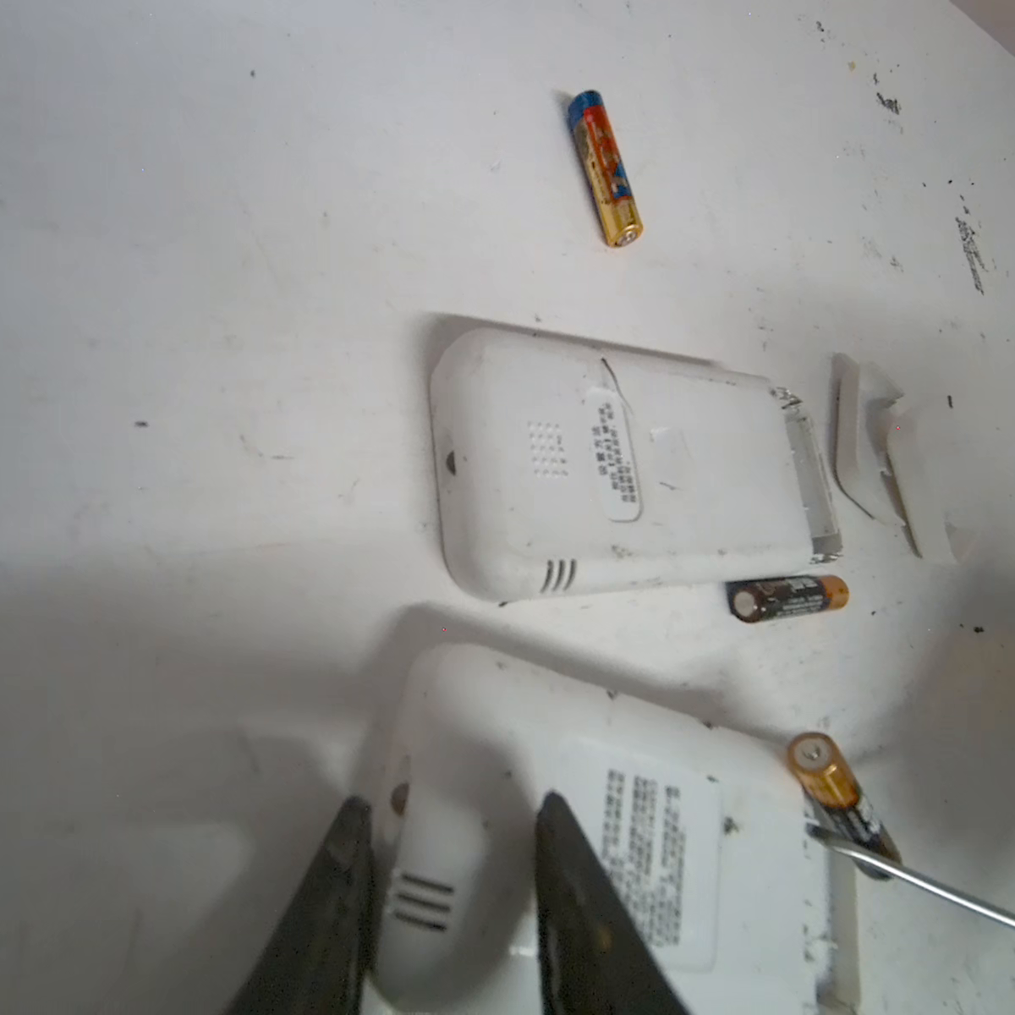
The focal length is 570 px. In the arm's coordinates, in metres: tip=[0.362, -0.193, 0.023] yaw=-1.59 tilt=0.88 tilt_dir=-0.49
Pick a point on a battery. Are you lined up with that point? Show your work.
Battery: pixel (585, 114)
Going straight down, the gripper lands at: (445, 824)
Gap right in the image ≈ 0.047 m
Gap up in the image ≈ 0.168 m
Image right, in the arm's axes = (cos(yaw), sin(yaw)) = (cos(-1.59), sin(-1.59)) = (-0.019, -1.000)
Image up, in the arm's axes = (-sin(yaw), cos(yaw)) = (1.000, -0.019)
Move = gap right * image right + gap up * image up = 0.047 * (-0.019, -1.000) + 0.168 * (1.000, -0.019) = (0.167, -0.050) m
Goal = tip + move = (0.362, -0.193) + (0.167, -0.050) = (0.529, -0.243) m
Length of the move = sqrt(0.167^2 + (-0.050)^2) = 0.174 m
Lined up (within 0.02 m)? 0.174 >= 0.02, so no
